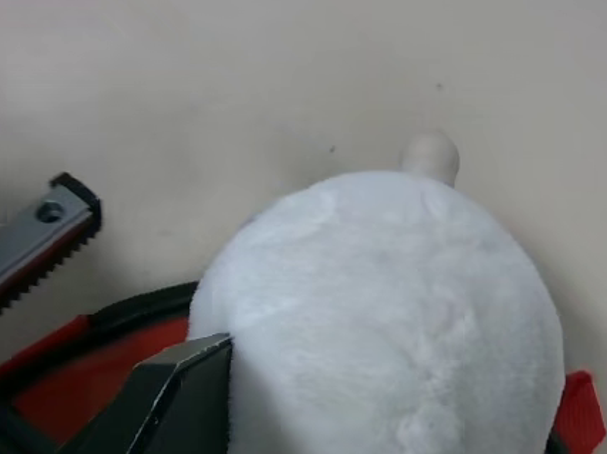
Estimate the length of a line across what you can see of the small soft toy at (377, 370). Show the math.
Physical span ≈ 6.5 cm
Opposite edges: (231, 436), (547, 294)
Span in the image = √((547 − 231)² + (436 − 294)²) = 346 px
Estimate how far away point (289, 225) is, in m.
0.099
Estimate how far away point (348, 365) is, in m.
0.085
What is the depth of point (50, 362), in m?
0.152
